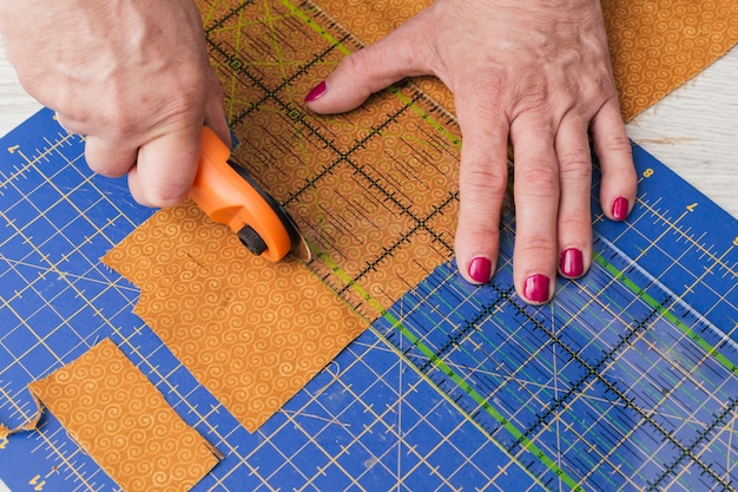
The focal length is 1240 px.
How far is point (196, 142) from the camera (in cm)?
47.8
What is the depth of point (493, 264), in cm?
52.4
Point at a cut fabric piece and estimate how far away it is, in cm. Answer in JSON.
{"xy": [232, 310], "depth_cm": 52.1}
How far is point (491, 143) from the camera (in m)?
0.54
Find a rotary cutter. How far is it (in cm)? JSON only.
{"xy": [243, 204], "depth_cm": 48.7}
